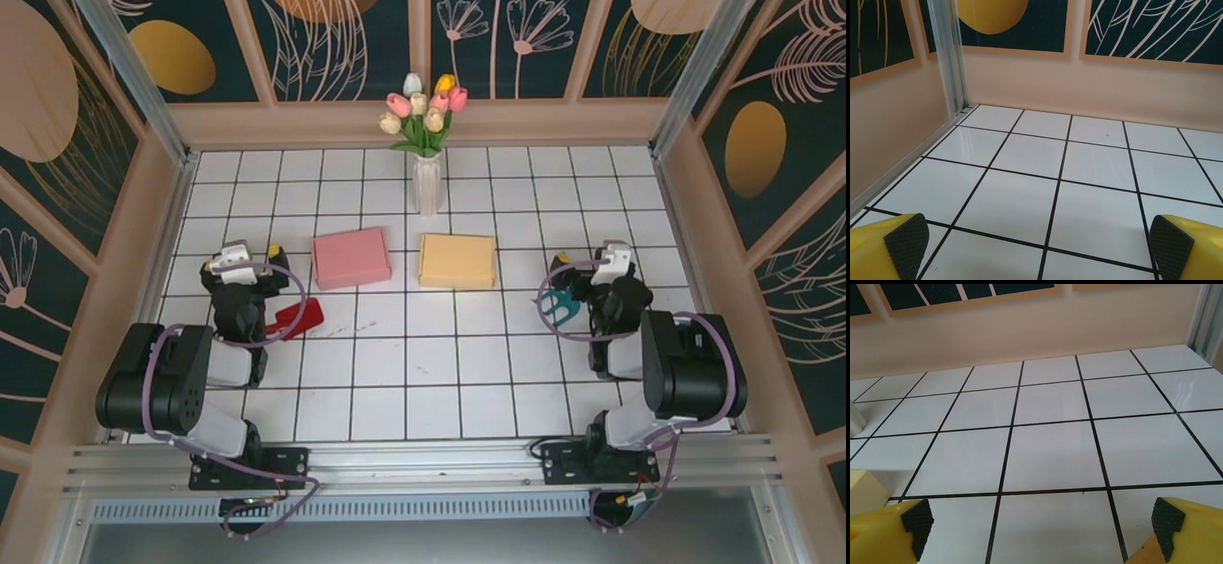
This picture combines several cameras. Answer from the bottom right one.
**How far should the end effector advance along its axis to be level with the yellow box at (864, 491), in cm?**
8.6 cm

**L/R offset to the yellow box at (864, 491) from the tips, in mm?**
154 mm left

